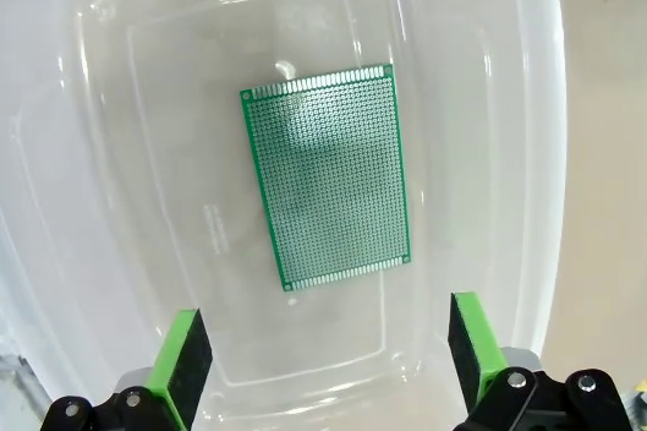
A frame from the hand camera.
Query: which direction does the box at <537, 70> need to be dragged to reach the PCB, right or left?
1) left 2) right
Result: 1)
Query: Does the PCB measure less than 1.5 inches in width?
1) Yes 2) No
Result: 2)
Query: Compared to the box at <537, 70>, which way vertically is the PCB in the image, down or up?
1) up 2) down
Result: 2)
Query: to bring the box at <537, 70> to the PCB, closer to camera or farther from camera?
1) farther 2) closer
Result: 1)
